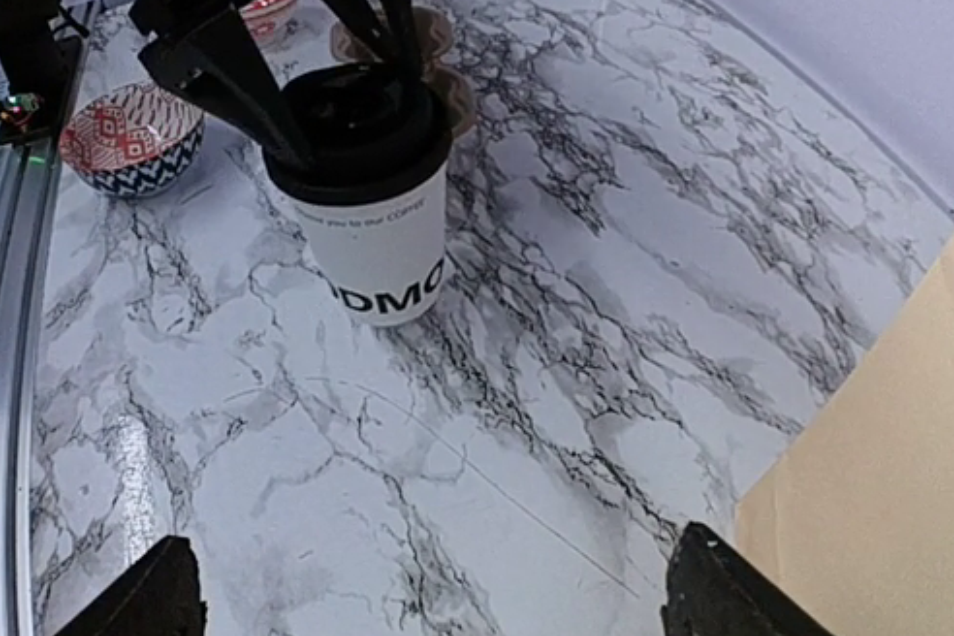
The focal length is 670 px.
### Gripper needs to go left or right to reach the tall tan paper bag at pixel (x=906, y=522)?
right

### From the gripper's perspective, how far above or below its aim is the tall tan paper bag? I need it in cm.
down 5.7

### So how far away from us is the tall tan paper bag in this picture? I need it in cm. Leave out the unit.
15.3

